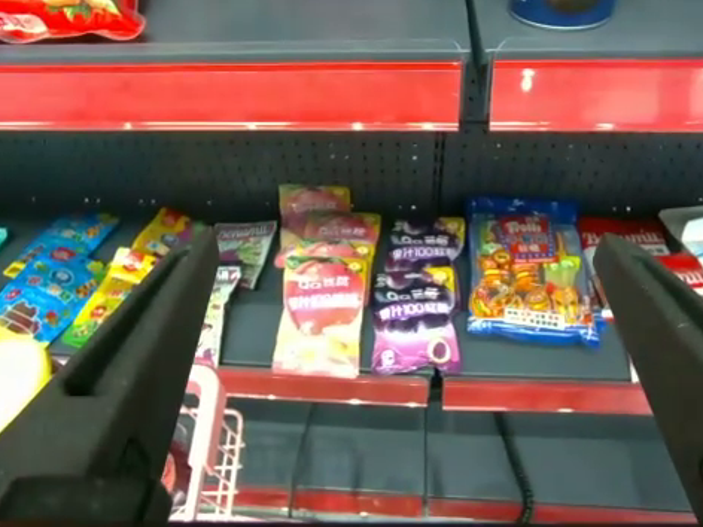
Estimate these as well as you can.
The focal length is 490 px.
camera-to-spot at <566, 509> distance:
33.4 in
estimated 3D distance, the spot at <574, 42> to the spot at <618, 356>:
17.5 in
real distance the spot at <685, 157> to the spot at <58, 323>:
35.4 in
